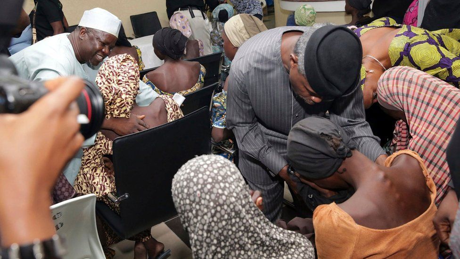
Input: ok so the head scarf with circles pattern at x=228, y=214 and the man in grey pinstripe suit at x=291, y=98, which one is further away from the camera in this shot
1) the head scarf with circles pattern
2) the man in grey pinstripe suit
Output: 2
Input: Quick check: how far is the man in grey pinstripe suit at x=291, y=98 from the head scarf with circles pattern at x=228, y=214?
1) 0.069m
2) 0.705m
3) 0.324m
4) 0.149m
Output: 2
